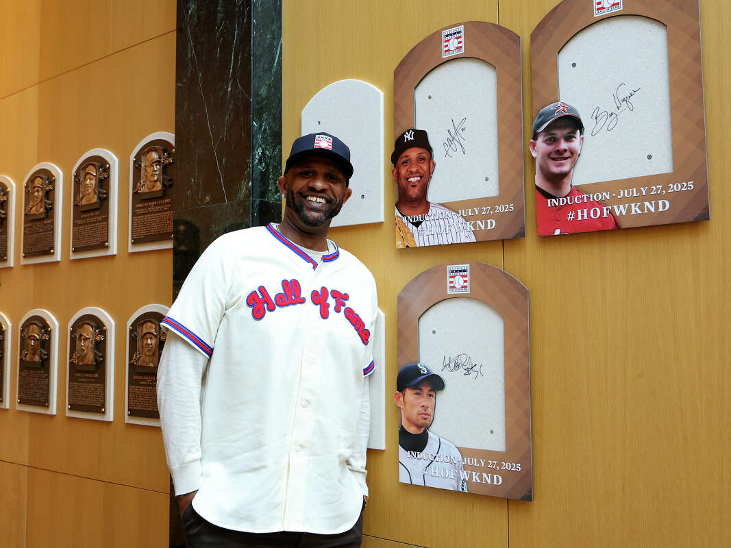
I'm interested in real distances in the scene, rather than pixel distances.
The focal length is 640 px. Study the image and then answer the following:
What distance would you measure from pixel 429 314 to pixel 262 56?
126 cm

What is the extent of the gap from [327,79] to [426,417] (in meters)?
1.36

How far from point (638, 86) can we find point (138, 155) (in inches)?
87.2

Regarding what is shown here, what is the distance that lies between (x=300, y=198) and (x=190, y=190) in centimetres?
86

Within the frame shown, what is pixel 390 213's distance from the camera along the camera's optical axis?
233 centimetres

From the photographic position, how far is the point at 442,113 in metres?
2.21

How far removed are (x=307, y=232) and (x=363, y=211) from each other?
38cm

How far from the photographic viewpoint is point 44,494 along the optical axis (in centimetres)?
333

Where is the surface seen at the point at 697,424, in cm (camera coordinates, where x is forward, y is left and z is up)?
(171, -88, -40)

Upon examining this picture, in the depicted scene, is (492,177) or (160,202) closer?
(492,177)

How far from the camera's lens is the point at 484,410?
2.04 m

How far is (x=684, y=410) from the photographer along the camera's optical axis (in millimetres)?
1731

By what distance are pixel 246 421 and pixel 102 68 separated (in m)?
2.29

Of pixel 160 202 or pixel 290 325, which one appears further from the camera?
pixel 160 202

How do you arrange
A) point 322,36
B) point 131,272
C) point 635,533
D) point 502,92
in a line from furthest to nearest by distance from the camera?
point 131,272, point 322,36, point 502,92, point 635,533

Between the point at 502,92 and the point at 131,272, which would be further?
the point at 131,272

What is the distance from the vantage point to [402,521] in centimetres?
220

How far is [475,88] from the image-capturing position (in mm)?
2151

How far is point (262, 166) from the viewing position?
8.26 ft

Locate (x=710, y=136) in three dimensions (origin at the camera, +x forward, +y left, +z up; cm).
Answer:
(175, -93, 37)

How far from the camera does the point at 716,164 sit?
1739mm

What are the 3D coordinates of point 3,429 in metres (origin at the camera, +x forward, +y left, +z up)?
(3.59, 2.02, -0.87)

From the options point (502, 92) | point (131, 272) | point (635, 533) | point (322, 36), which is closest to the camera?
point (635, 533)
